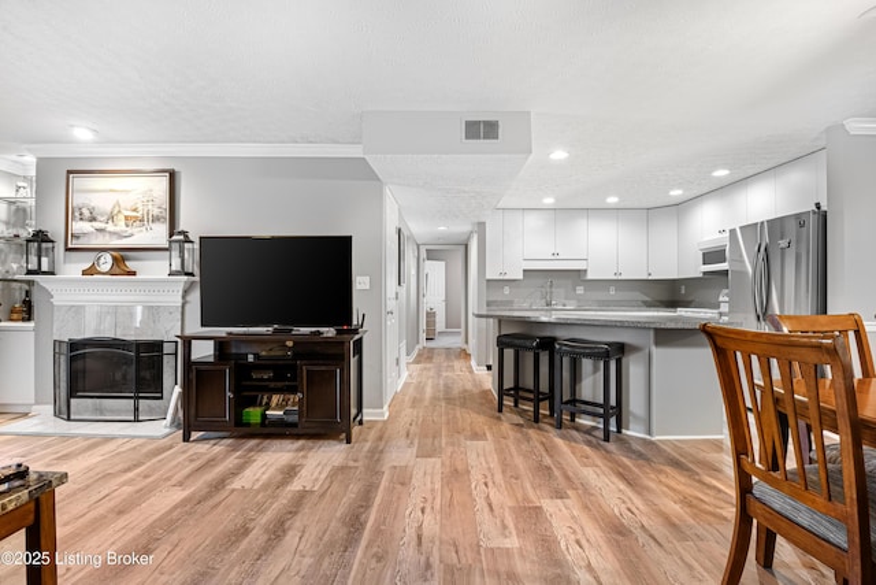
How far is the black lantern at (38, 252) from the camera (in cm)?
391.4
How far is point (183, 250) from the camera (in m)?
3.85
